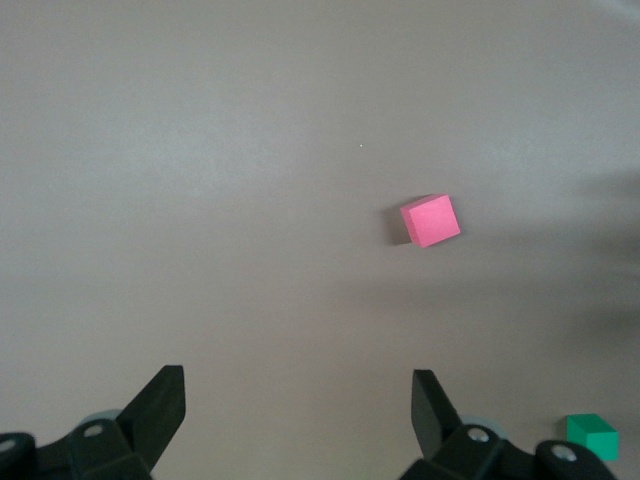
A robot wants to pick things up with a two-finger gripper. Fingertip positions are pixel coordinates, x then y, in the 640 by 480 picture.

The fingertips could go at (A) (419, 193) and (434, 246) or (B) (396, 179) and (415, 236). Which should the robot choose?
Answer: A

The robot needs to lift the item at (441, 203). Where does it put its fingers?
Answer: [[418, 191], [439, 246]]

